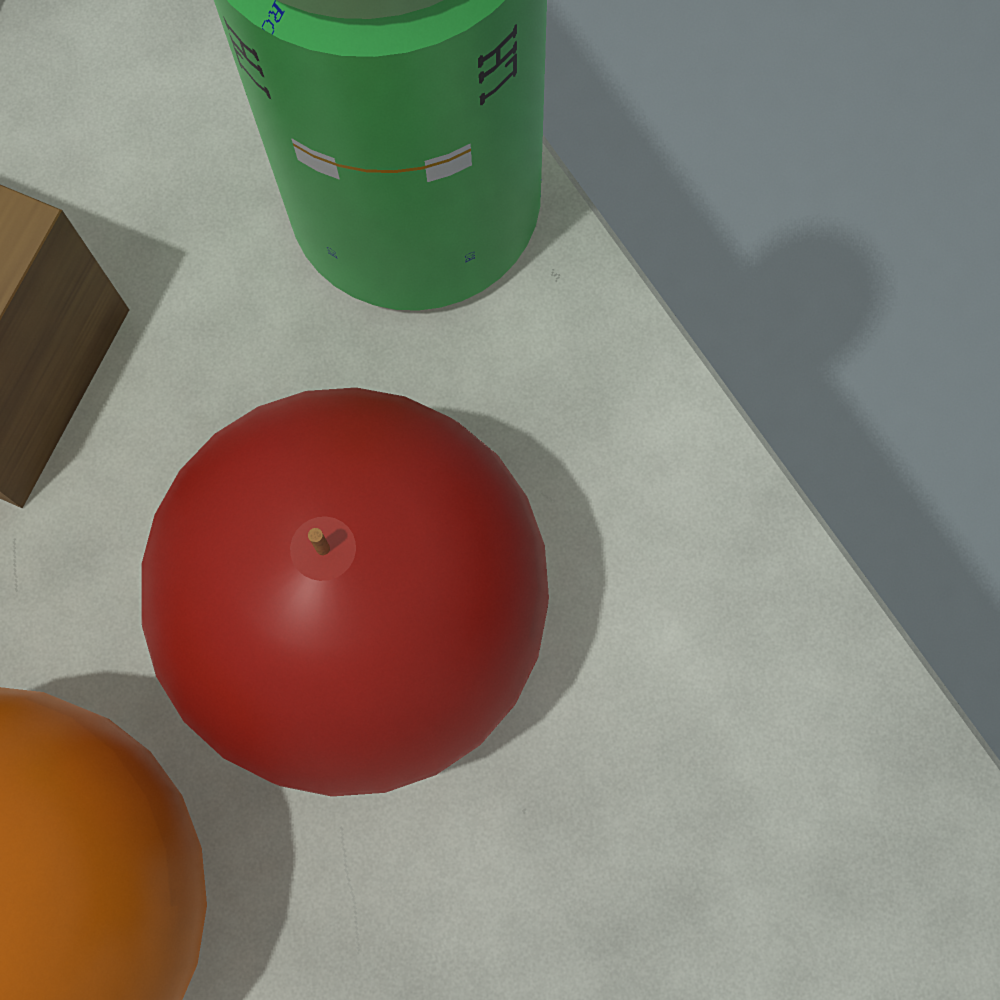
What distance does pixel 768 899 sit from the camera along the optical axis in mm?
313

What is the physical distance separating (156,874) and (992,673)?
0.791 meters

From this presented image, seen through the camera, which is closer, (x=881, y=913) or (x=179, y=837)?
(x=179, y=837)

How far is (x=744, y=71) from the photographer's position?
1067 millimetres

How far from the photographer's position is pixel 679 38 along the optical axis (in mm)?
1075

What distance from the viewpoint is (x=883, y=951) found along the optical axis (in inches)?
12.21

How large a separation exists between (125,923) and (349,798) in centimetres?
7.5

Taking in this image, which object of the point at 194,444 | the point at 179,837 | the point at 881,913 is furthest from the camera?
the point at 194,444

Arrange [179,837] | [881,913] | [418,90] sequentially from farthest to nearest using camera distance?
[881,913]
[179,837]
[418,90]

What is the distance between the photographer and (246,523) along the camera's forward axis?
0.260 metres

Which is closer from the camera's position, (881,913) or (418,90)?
(418,90)

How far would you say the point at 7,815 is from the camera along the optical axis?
248 mm

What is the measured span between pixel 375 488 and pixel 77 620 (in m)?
0.106

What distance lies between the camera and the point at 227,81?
36.6 centimetres

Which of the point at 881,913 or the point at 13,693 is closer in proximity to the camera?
the point at 13,693

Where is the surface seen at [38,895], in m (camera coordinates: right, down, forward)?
(-0.078, 0.067, 0.244)

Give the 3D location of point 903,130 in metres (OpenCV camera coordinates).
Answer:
(0.294, -0.269, 1.053)

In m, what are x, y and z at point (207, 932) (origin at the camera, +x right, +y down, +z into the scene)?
(-0.063, 0.094, 0.313)

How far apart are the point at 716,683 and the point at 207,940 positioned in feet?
0.409

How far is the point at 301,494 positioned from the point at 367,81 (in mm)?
73

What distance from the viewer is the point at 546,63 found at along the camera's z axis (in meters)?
1.071

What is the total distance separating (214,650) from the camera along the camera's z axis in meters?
0.260

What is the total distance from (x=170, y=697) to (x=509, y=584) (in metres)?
0.071
